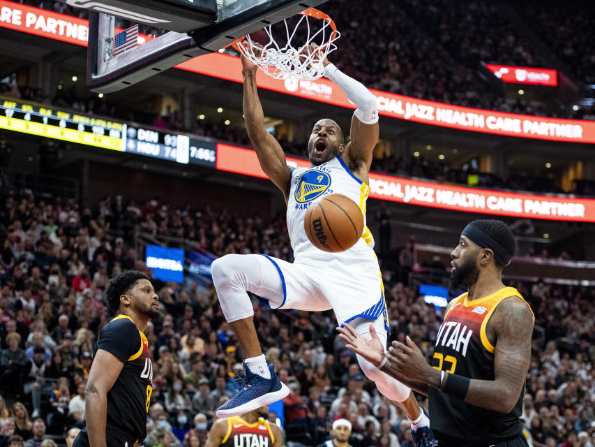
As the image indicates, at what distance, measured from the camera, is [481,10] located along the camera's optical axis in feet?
121

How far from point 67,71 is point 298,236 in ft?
72.6

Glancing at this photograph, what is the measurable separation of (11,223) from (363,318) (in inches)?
508

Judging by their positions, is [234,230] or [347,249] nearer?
[347,249]

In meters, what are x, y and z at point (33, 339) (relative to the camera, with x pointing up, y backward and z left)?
(-1.75, -12.04, 3.98)

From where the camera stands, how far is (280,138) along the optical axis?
28693 mm

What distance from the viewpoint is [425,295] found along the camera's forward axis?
2530cm

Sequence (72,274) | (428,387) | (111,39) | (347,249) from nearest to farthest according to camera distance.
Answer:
(428,387) < (347,249) < (111,39) < (72,274)

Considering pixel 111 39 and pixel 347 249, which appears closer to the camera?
pixel 347 249

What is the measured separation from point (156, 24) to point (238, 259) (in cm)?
180

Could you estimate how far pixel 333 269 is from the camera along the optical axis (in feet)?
19.3

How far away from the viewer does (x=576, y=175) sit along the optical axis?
34660mm

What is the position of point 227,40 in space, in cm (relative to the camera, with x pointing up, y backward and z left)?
(131, -567, 50)

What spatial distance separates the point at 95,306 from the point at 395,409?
5.67 metres

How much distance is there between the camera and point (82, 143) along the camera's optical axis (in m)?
21.1

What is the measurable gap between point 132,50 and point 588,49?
33.7 metres

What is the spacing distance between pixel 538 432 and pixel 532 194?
16.3m

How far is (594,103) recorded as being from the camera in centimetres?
3219

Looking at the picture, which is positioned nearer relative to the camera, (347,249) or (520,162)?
(347,249)

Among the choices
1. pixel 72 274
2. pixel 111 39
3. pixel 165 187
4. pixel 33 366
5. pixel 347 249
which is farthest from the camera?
pixel 165 187

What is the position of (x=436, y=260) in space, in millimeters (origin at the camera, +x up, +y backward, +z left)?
(-1292, -27481, -4805)

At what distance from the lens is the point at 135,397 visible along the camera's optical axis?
17.5 feet

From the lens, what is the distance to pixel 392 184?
90.5 feet
